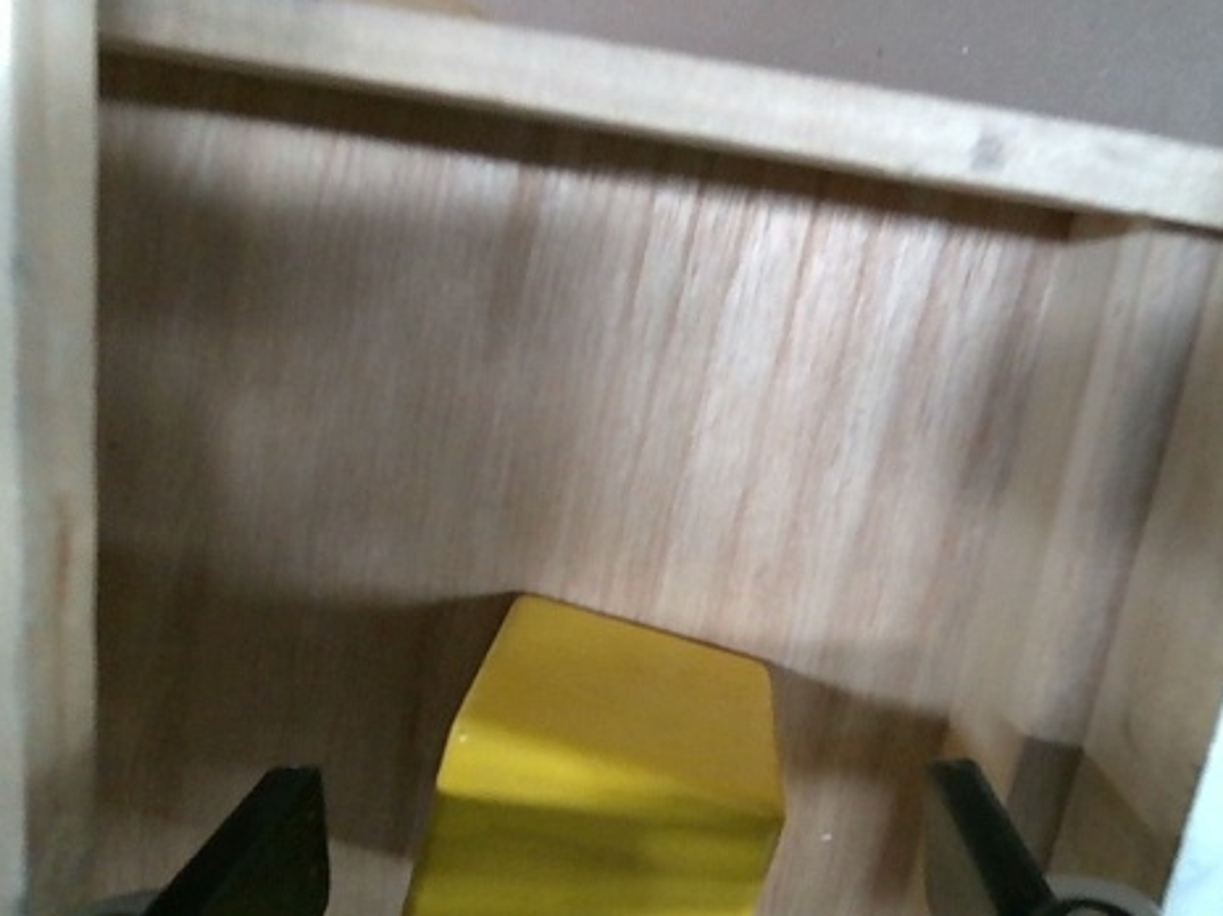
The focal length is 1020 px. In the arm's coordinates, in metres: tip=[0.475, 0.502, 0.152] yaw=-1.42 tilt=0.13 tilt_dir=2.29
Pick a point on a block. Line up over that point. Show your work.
Block: pixel (593, 854)
Where the gripper would land: (625, 780)
Error right in the picture: about -0.001 m
Error up in the picture: about 0.002 m
Picture right, in the arm's axes = (cos(yaw), sin(yaw)) = (cos(-1.42), sin(-1.42)) = (0.150, -0.989)
Picture up, in the arm's axes = (-sin(yaw), cos(yaw)) = (0.989, 0.150)
Move = error right * picture right + error up * picture up = -0.001 * (0.150, -0.989) + 0.002 * (0.989, 0.150) = (0.002, 0.001) m
Target = tip + move = (0.475, 0.502) + (0.002, 0.001) = (0.477, 0.503) m
Length of the move = sqrt(0.002^2 + 0.001^2) = 0.002 m
Lined up to begin with (within 0.02 m)? 0.002 < 0.02, so yes
